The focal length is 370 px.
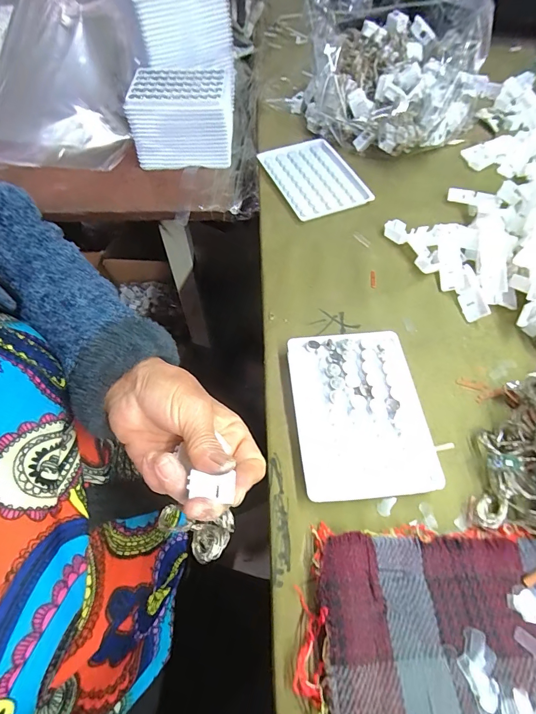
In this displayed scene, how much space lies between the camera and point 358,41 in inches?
18.85

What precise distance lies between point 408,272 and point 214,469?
276mm

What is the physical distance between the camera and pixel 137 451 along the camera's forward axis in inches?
10.27

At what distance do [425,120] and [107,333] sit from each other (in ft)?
1.36

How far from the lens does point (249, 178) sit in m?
0.52

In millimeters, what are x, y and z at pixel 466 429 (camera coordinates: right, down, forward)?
(155, 56, 291)

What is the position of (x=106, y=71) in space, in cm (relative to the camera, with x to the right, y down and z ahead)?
(-26.4, -46.8, 61.2)

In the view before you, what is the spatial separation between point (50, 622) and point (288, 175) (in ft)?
1.52

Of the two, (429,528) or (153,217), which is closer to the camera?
(429,528)

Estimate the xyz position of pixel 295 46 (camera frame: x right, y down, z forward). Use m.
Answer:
(0.048, -0.531, 0.639)

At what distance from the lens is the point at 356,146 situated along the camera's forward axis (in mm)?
464

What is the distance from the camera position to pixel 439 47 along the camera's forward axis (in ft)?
1.40

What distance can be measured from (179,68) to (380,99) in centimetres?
27.2

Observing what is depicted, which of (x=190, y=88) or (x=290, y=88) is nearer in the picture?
(x=190, y=88)

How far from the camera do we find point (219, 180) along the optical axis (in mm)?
509

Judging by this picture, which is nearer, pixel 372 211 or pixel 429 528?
pixel 429 528

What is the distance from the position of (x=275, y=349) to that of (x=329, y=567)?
17.0 centimetres

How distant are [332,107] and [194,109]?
17.3cm

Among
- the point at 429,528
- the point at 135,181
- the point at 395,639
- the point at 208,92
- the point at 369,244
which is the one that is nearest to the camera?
the point at 395,639

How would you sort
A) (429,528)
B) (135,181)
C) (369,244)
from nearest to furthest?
(429,528) < (369,244) < (135,181)

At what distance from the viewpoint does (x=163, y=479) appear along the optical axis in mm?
220

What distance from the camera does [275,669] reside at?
0.22m

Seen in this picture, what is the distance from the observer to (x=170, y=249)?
61.9 centimetres
